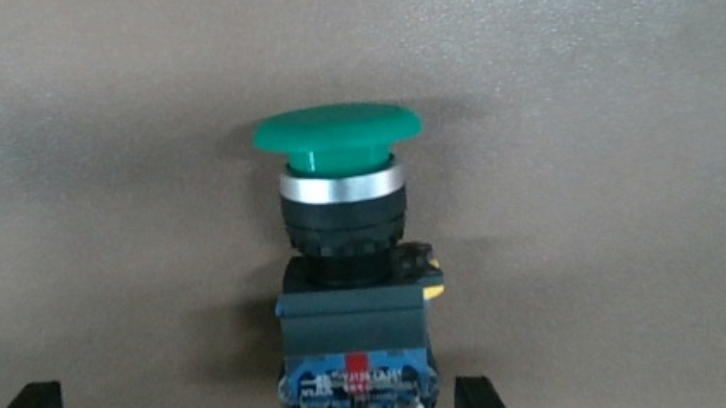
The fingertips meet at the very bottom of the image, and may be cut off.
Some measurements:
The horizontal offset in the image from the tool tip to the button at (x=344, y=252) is 2.0 centimetres to the right.
